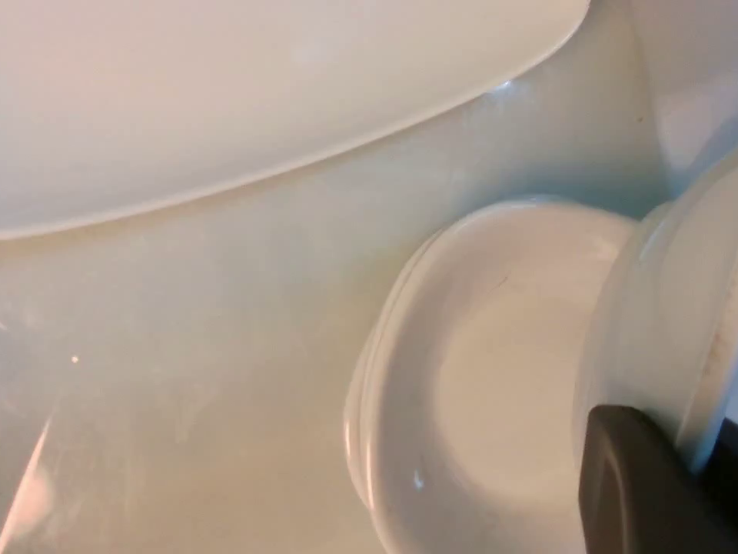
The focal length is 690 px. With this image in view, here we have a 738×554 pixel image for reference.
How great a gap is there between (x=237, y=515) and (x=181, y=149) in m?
0.12

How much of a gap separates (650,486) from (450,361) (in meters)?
0.14

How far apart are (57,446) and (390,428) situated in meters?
0.11

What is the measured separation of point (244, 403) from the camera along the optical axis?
23.6 cm

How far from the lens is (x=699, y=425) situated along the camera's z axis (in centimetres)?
9.8

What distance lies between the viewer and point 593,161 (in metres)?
0.27

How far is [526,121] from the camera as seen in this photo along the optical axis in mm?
258

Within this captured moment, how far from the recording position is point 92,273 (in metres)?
0.22

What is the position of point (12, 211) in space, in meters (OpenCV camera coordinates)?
(-0.106, -0.019, 0.209)

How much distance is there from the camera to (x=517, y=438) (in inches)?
9.30

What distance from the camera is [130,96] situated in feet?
0.68

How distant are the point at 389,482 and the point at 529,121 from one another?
140 mm

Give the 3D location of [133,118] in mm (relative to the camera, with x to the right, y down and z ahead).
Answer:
(-70, -47, 209)

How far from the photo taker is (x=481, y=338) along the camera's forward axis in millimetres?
230

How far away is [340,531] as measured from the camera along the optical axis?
0.24m

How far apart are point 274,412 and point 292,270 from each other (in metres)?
0.05

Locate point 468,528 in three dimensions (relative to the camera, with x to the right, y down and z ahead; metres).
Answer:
(0.033, 0.083, 0.227)

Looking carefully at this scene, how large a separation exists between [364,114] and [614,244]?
0.09 metres
